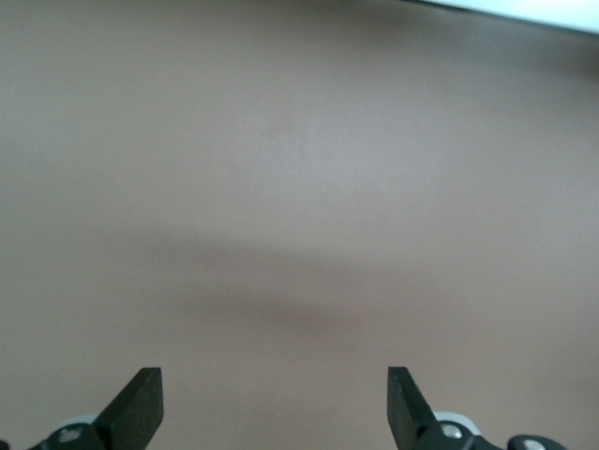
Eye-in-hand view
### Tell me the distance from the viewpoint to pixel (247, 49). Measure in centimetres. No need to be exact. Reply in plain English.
Its depth is about 53 centimeters.

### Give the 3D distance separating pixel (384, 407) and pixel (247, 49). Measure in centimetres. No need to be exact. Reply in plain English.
That's roughly 55 centimeters.

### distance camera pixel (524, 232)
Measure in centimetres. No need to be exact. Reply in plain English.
55 centimeters from the camera.

